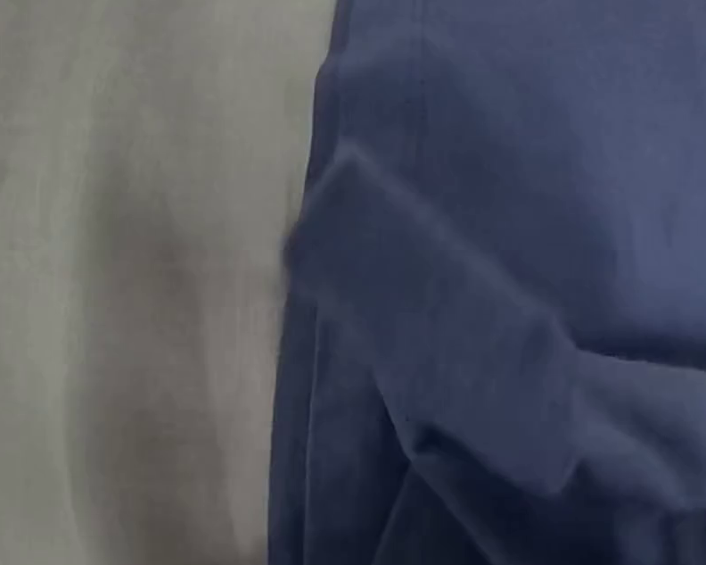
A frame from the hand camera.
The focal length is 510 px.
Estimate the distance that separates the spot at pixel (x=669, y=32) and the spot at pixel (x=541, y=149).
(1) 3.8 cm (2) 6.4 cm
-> 2
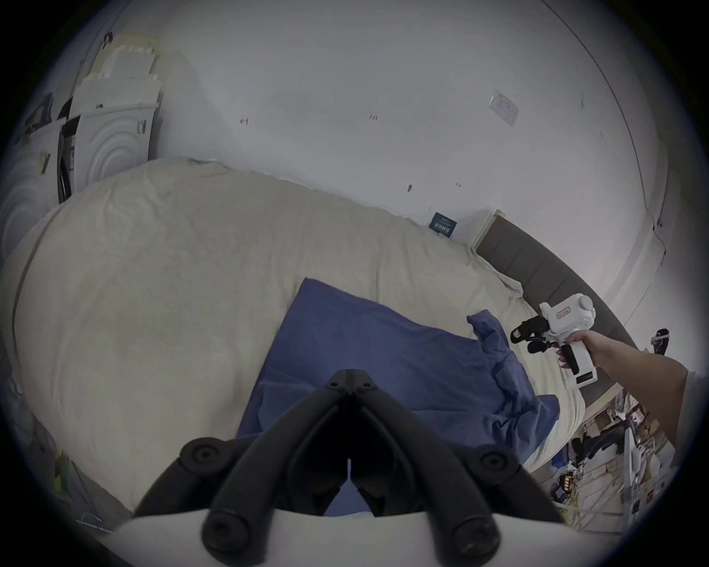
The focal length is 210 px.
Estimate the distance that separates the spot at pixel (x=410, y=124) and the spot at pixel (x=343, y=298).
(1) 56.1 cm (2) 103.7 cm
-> 2
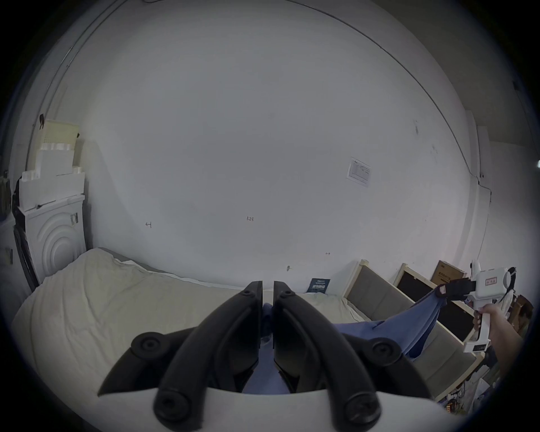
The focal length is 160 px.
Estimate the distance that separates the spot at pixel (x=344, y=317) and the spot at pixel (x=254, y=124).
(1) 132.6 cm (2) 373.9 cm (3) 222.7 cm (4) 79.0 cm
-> 1
